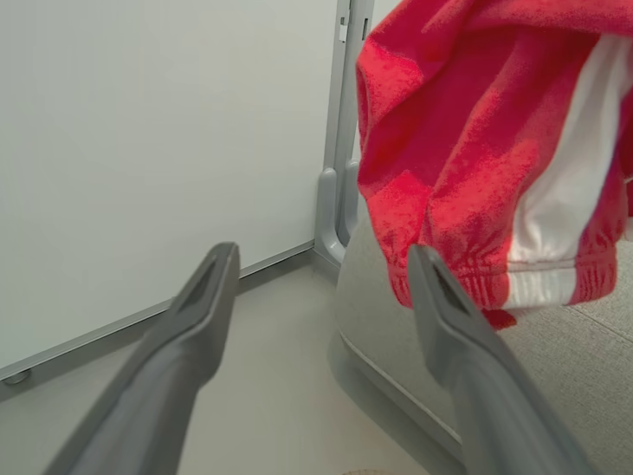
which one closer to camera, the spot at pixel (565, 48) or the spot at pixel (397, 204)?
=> The spot at pixel (565, 48) is nearer.
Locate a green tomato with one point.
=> I don't see any green tomato in this image.
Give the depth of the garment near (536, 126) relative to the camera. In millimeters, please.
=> I'd estimate 130 mm.
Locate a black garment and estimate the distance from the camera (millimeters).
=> This image doesn't seem to have a black garment in it.
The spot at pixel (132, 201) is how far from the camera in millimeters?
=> 577 mm from the camera.
